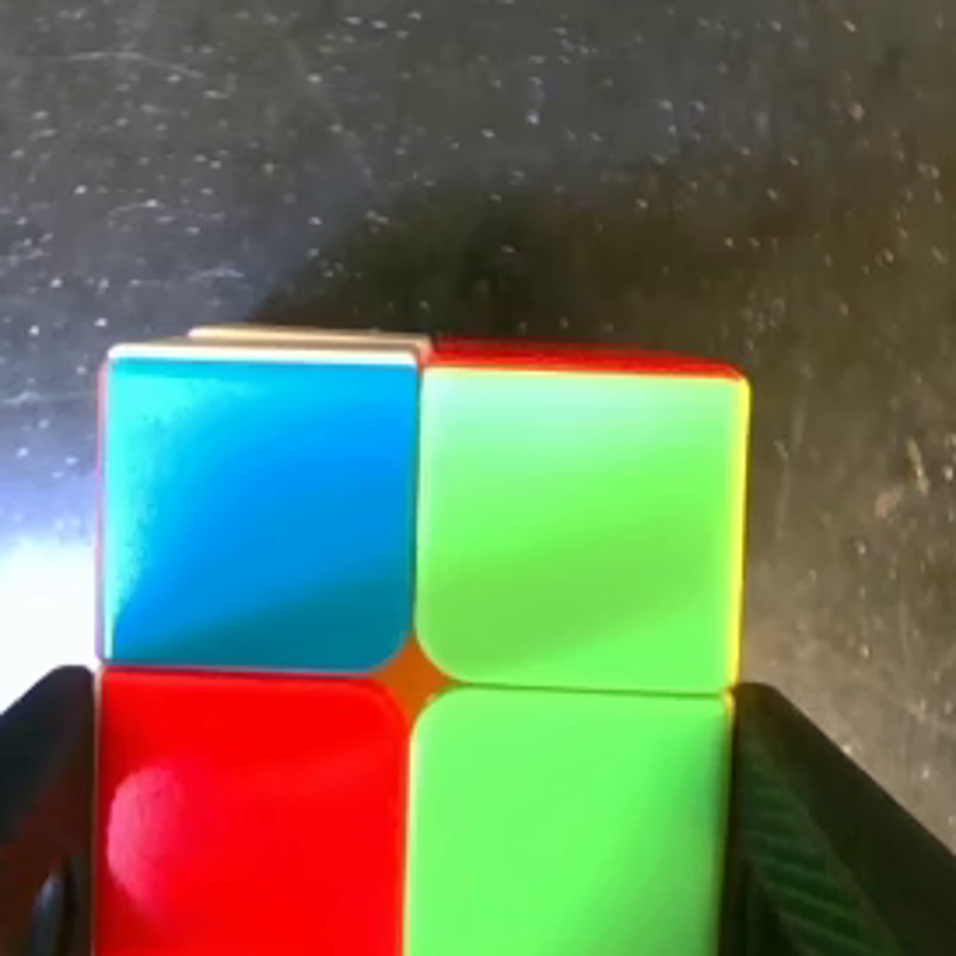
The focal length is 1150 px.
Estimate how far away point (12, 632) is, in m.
0.138
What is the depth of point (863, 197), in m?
0.130
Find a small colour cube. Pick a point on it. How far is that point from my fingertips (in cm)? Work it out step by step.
Where the fingertips would meet: pixel (422, 689), depth ≈ 9.8 cm
Small colour cube: pixel (257, 534), depth ≈ 8.5 cm
Ahead = object depth - fingertip depth = 8.5 - 9.8 = -1.3 cm
Right of the fingertips ≈ -1.2 cm
Down from the fingertips ≈ -1.5 cm
Straight-line distance = √(ahead² + right² + down²) = √((-1.3)² + (-1.2)² + (-1.5)²) = 2.3 cm
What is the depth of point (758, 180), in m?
0.130
